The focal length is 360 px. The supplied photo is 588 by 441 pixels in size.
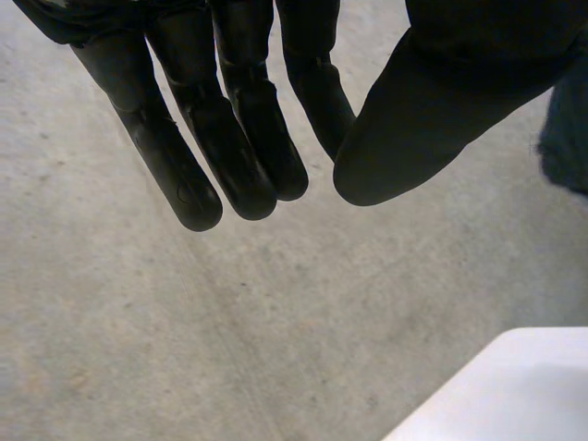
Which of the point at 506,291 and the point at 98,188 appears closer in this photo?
the point at 98,188

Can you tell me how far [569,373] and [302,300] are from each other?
0.517m

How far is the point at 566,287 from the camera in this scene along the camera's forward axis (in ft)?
3.525

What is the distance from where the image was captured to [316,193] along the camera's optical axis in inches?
34.21

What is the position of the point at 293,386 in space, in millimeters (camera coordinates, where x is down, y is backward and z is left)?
(335, -725, 1)

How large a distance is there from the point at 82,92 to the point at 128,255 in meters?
0.356

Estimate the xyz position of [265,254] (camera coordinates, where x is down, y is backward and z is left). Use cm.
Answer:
(7.4, -78.2, 6.1)

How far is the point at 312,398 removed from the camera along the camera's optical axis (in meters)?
0.733

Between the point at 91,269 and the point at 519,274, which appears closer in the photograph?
the point at 91,269

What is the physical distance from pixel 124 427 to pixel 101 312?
0.201 m

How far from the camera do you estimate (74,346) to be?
0.619 metres

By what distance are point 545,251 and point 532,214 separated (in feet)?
0.387

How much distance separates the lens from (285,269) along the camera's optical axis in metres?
0.787

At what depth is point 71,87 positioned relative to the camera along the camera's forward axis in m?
0.740

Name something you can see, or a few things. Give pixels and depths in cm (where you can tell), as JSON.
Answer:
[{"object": "shorts", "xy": [566, 136]}, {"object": "table", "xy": [516, 386], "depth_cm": 69.6}]

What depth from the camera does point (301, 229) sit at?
828mm

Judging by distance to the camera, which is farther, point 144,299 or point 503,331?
point 503,331

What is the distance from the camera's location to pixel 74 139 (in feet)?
2.339
